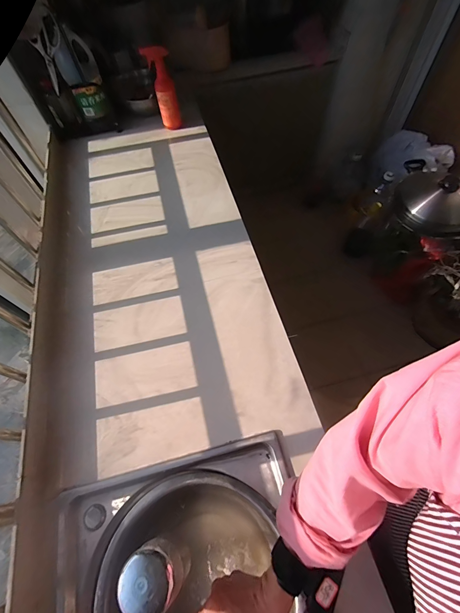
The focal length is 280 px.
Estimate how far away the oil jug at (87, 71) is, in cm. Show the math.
Edge pixels: (59, 22), (102, 132)
Physical size ≈ 40.2 cm
Apparent size = √((102 − 59)² + (132 − 22)²) = 118 px
Distance = focal length × physical size ÷ apparent size = 280 × 40.2 ÷ 118 = 95.4 cm
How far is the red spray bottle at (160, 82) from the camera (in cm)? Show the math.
Edge pixels: (151, 46), (179, 129)
Physical size ≈ 29.3 cm
Apparent size = √((179 − 151)² + (129 − 46)²) = 88 px
Distance = focal length × physical size ÷ apparent size = 280 × 29.3 ÷ 88 = 93.2 cm
